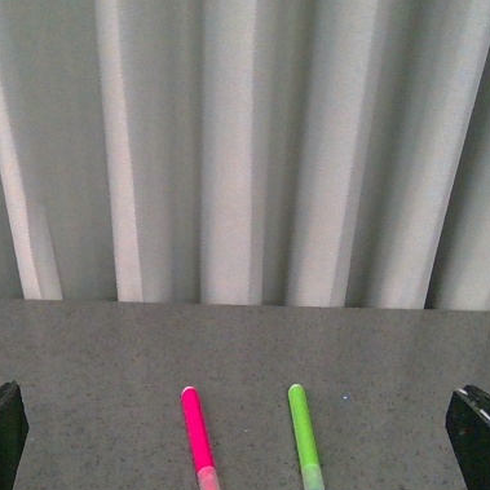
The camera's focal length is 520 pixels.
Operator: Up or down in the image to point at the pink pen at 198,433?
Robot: Down
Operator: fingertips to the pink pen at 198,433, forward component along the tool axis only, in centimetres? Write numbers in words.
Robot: Twenty-four centimetres
